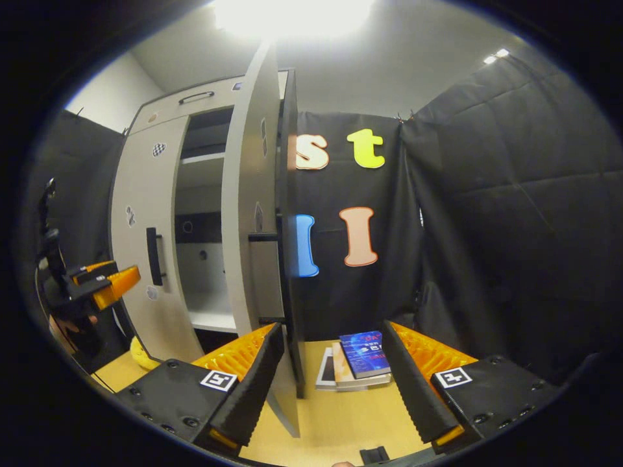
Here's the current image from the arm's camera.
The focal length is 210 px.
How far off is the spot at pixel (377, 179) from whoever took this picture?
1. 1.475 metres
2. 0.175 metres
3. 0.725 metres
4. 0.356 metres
4
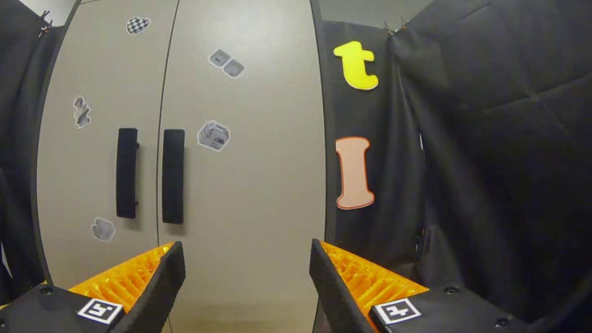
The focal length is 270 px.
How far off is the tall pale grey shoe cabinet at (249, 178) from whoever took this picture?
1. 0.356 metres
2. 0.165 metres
1
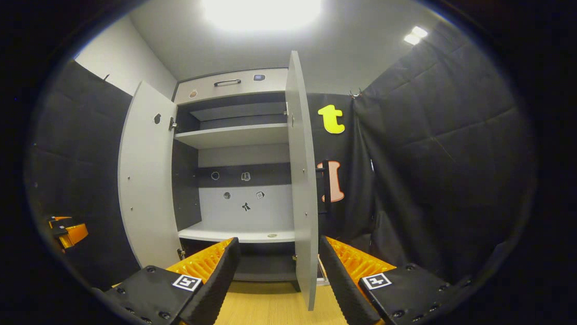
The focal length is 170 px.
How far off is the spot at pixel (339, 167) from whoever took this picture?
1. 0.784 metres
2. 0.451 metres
2
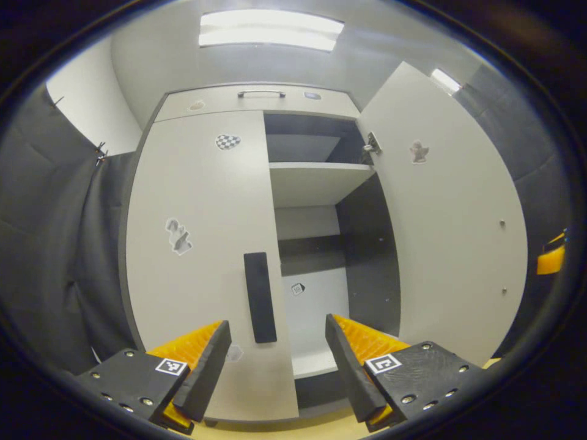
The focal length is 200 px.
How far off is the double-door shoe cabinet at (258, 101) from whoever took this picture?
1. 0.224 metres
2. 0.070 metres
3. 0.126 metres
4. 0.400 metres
4
